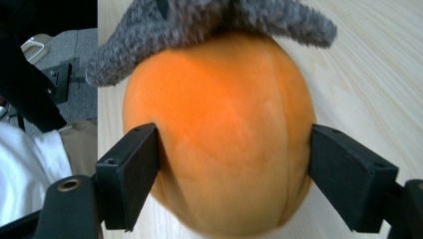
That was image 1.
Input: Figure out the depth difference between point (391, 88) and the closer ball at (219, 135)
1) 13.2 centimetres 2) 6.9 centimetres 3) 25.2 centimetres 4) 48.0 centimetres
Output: 1) 13.2 centimetres
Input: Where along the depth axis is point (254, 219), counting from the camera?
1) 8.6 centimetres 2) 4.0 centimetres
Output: 1) 8.6 centimetres
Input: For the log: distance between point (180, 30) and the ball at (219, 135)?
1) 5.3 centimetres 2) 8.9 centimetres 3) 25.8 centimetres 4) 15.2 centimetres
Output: 1) 5.3 centimetres
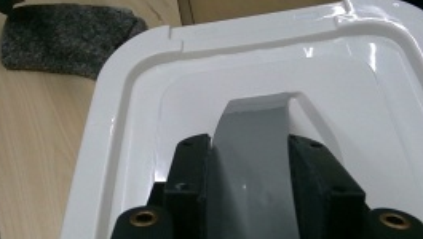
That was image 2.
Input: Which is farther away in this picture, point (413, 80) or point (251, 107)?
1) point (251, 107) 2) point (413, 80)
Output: 2) point (413, 80)
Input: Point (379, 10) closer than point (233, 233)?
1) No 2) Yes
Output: 1) No
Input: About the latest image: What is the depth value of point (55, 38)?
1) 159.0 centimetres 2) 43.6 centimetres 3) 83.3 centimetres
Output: 2) 43.6 centimetres
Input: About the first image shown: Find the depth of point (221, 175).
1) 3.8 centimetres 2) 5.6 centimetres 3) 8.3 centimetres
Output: 3) 8.3 centimetres
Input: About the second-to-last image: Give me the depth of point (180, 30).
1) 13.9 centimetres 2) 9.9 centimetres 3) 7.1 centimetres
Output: 2) 9.9 centimetres
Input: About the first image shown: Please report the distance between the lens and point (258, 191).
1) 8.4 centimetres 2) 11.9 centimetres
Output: 1) 8.4 centimetres
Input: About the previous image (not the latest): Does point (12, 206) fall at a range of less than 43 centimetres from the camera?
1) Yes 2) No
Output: 1) Yes
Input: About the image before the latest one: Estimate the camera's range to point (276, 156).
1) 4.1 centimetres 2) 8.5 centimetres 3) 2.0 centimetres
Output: 2) 8.5 centimetres
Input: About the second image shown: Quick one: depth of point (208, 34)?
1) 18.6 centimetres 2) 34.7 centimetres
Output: 1) 18.6 centimetres
